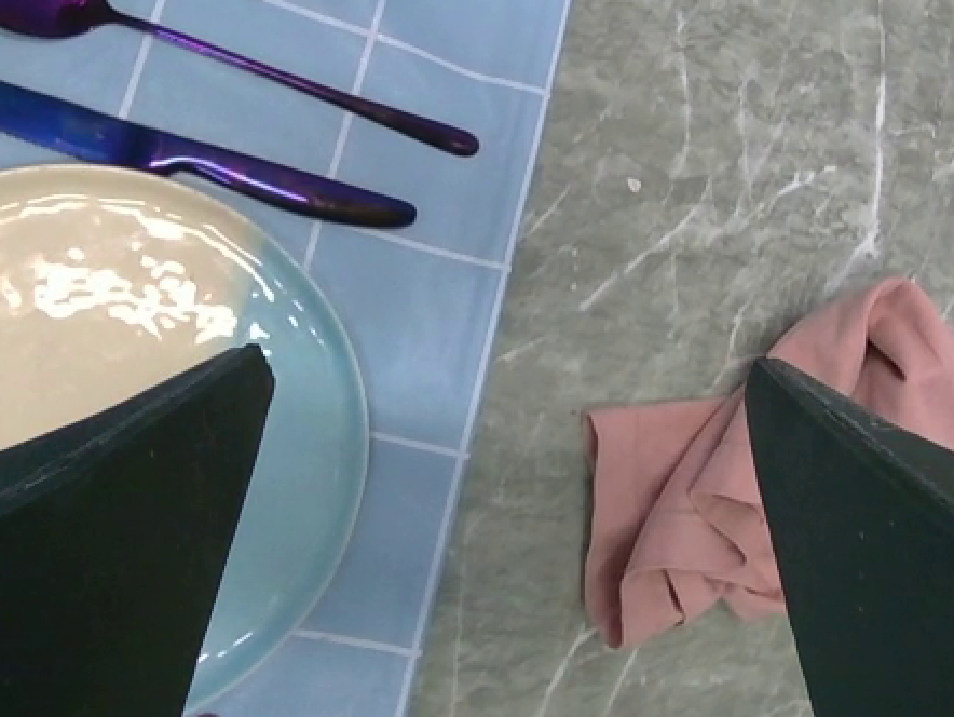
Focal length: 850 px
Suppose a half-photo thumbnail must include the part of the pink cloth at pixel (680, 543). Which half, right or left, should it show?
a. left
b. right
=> b. right
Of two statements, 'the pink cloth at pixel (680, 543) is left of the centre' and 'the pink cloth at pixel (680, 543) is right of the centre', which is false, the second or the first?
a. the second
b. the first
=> b. the first
